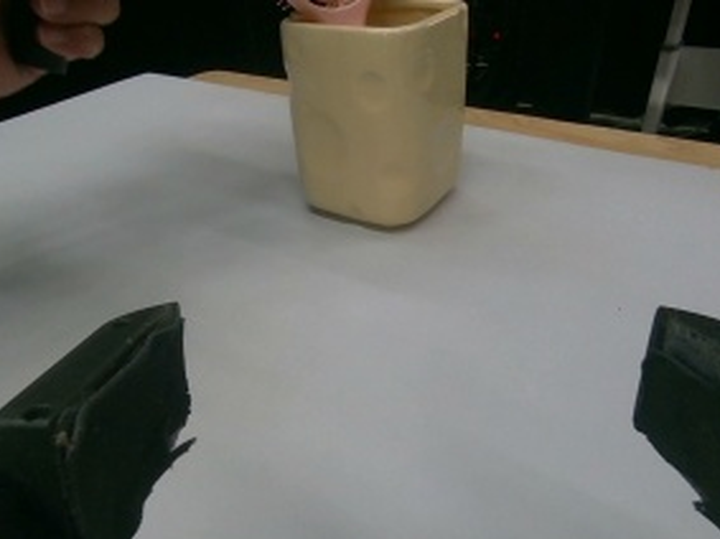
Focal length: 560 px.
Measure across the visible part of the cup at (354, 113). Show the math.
Actual size ~ 9.8 cm
Edges: (291, 113), (461, 113)
Apparent size = 461 - 291 = 170 px
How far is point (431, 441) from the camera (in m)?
0.206
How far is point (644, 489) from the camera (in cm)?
18.4
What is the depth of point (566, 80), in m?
1.600
